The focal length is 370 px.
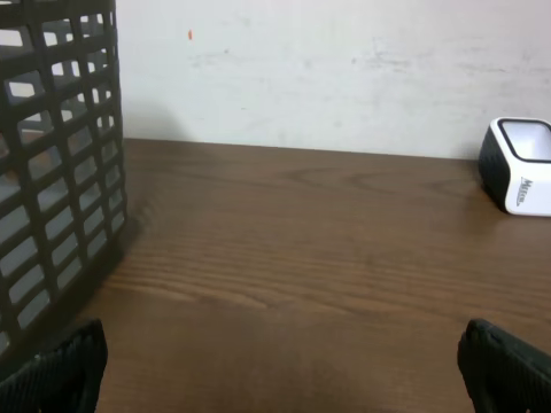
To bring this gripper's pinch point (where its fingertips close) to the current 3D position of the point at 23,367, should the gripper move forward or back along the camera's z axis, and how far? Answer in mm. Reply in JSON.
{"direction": "back", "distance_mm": 25}

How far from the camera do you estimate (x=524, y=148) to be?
46.1cm

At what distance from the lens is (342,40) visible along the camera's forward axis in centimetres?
52.4

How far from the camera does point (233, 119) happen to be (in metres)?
0.60

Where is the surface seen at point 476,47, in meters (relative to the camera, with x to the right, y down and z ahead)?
(0.283, -0.223, 0.515)

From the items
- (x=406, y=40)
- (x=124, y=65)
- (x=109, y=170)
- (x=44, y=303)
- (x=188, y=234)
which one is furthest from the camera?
(x=124, y=65)

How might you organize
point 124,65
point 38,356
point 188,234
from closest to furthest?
1. point 38,356
2. point 188,234
3. point 124,65

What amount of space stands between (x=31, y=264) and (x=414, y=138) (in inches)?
21.38

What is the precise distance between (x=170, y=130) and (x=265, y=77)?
0.18 m

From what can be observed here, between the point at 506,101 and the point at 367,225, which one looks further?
the point at 506,101

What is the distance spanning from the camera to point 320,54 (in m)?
0.54

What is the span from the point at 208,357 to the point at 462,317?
21.7 cm

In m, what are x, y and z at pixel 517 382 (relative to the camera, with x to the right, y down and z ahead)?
(0.049, 0.036, 0.073)

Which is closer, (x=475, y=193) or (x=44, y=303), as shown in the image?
(x=44, y=303)

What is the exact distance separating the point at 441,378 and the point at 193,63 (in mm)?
511

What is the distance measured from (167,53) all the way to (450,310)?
19.92 inches

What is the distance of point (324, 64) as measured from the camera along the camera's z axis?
1.788ft

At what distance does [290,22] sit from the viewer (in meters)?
0.52

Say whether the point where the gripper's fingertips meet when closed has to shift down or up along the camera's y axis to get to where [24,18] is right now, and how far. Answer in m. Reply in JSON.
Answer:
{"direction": "up", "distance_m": 0.132}

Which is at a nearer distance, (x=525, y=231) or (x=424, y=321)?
(x=424, y=321)

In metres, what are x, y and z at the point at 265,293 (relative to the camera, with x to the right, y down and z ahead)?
(-0.009, 0.079, 0.338)

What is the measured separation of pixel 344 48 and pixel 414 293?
14.17 inches

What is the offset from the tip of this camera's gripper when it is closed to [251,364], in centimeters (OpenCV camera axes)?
(-1.8, 8.3, 18.1)

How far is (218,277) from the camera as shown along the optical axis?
1.163 feet

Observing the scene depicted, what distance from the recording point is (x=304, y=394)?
0.26 metres

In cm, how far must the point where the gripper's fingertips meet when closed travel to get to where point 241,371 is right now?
19.7

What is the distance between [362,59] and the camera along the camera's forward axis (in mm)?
536
